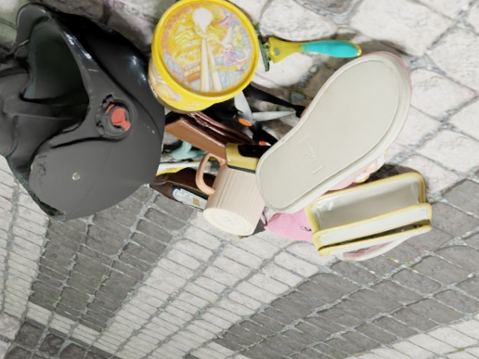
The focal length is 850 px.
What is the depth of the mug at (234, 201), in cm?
123.4
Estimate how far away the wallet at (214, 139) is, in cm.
115.0
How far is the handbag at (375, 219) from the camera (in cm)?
117.2
